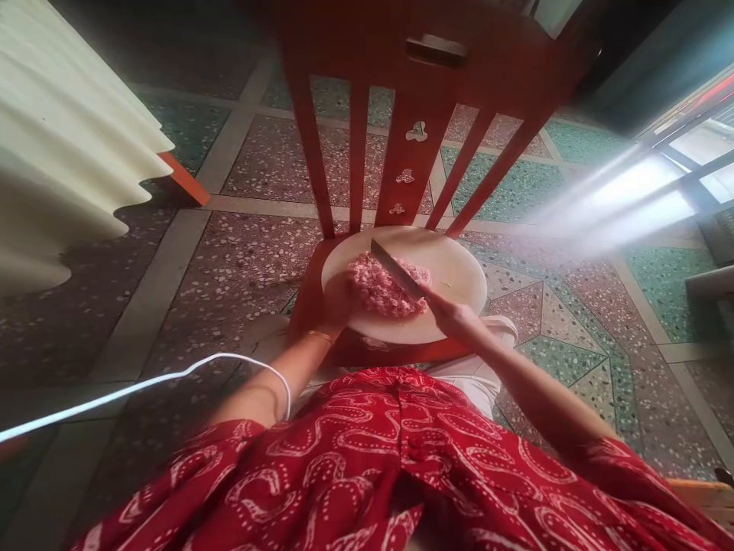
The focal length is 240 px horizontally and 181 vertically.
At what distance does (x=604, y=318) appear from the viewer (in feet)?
3.42

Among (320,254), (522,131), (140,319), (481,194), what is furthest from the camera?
(140,319)

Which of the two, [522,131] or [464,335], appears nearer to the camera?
[464,335]

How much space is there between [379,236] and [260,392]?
44.4 cm

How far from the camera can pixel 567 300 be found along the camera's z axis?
106.2cm

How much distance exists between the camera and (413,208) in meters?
0.57

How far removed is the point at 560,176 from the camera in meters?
1.57

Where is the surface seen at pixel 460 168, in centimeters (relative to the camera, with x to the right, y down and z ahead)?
(18.8, -28.7, 45.7)

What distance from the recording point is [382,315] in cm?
48.9

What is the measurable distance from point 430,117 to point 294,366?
555 mm

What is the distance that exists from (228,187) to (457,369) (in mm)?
1325

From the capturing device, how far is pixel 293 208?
46.26 inches

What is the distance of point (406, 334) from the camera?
48.8 centimetres

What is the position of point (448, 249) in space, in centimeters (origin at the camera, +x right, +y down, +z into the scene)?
(20.4, -8.6, 58.0)

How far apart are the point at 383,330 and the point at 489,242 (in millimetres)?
1000

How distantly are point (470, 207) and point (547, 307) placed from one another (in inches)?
36.37

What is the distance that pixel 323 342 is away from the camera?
405 mm

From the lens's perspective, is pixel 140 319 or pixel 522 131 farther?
pixel 140 319

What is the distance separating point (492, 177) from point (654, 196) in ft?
8.91

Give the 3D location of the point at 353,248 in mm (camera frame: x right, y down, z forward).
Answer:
(-28, -80, 564)

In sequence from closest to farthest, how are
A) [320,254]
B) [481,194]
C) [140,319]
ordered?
[481,194] → [320,254] → [140,319]

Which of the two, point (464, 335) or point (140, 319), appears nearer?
point (464, 335)

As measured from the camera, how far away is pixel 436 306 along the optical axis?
0.35 meters
